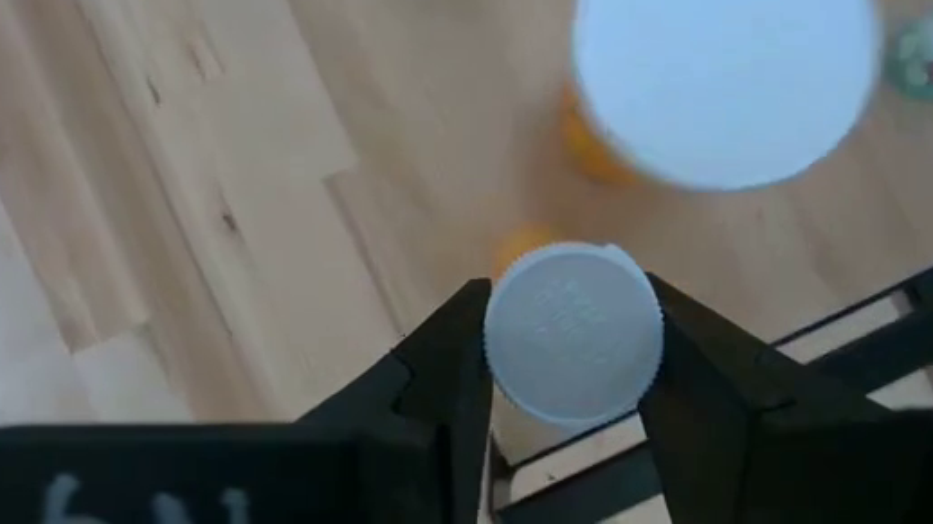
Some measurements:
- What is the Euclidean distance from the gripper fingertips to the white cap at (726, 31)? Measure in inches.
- 2.2 in from the fingertips.
